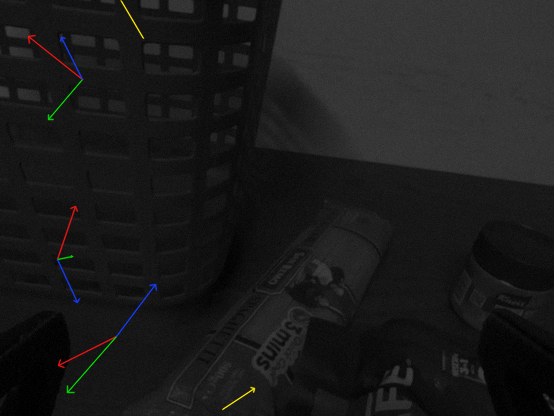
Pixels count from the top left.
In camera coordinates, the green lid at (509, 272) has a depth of 29 cm.
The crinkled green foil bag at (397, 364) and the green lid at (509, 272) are 14 cm apart.
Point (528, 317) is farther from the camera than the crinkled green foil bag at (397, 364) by 9 cm.
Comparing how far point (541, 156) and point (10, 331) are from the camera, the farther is point (541, 156).
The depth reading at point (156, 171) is 20 cm.
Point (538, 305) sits 30 cm from the camera.
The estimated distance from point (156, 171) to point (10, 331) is 13 cm.
